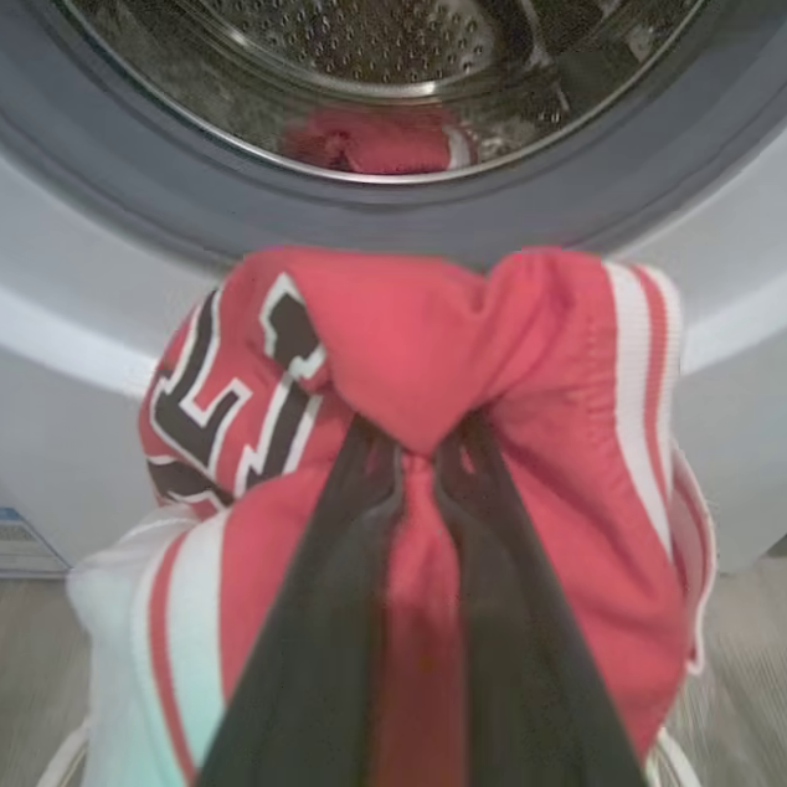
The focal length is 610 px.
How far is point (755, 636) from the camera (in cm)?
48.6
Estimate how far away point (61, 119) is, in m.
0.219
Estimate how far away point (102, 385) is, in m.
0.292
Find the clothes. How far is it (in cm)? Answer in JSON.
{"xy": [417, 340], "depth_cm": 9.2}
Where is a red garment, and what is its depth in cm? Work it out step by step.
Position in the image: (374, 139)
Opposite edges: (283, 140), (469, 142)
Span in pixels = √((469 - 283)² + (142 - 140)²) = 186 px
Actual span ≈ 10.8 cm
Distance from the camera = focal length × actual span / span in pixels = 610 × 10.8 / 186 = 35.4 cm
